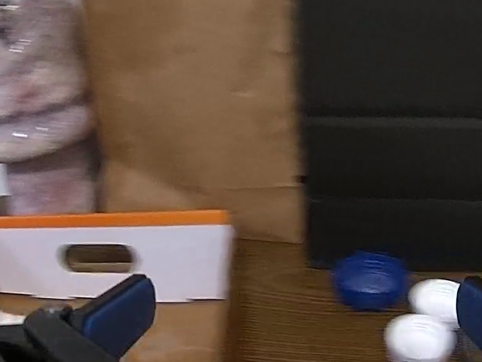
For someone behind the camera facing the same way, is the blue cap at pixel (370, 281) on their left-hand side?
[1] no
[2] yes
=> 1
If an outpainting tool extended the scene outward past the vase at pixel (20, 52), away from the blue cap at pixel (370, 281), which border would grow, right or left?
[1] left
[2] right
=> 1
Imagine wiping the image blank with a sideways stroke beginning at the right border. Does the vase at pixel (20, 52) vanish ahead of the centre point?
[1] no
[2] yes
=> 1
